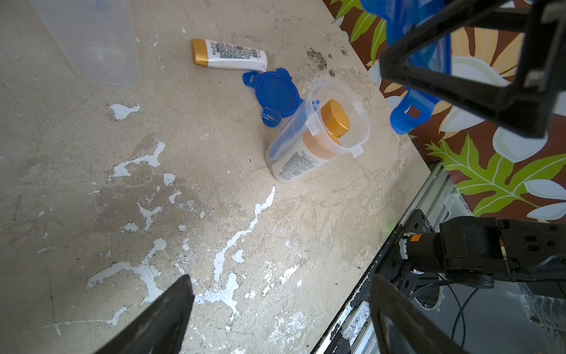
Q1. Looking at this frame, how far are the fingertips from the blue lid at 280,100, in centimeters? Roughly is fine. Reply in plain English.
A1. From the end effector fingertips to the blue lid at 280,100 it is 32 centimeters.

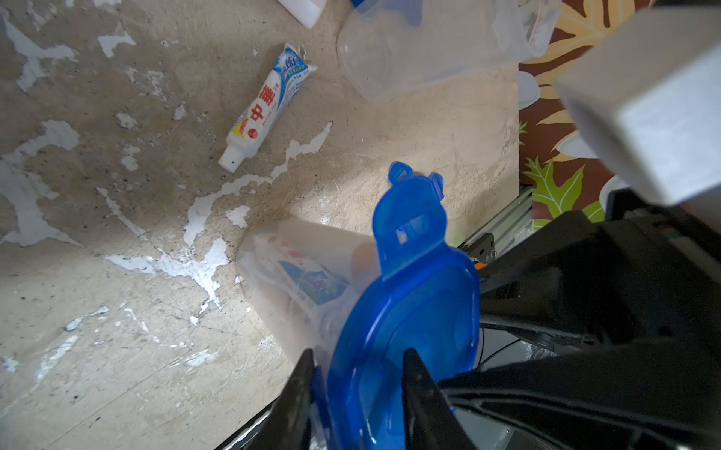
Q2. Looking at this frame, how far are the fingertips from the toothpaste tube at 291,71, in centimeters? Roughly is fine. Reply in plain English.
A2. From the end effector fingertips to the toothpaste tube at 291,71 it is 18 centimeters.

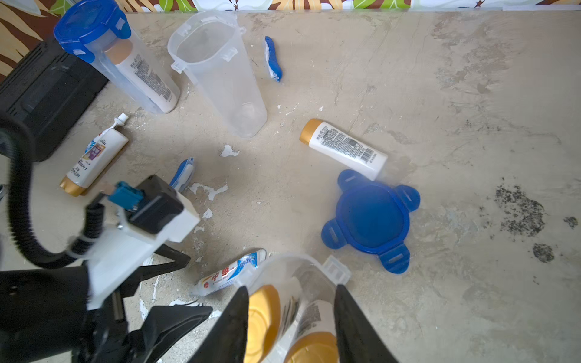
Q3. Looking at this frame, how far are the fingertips from the toothbrush at 275,71, in centimeters? Roughly is fine. Reply in plain English.
A3. From the end effector fingertips to the toothbrush at 275,71 it is 35 centimeters.

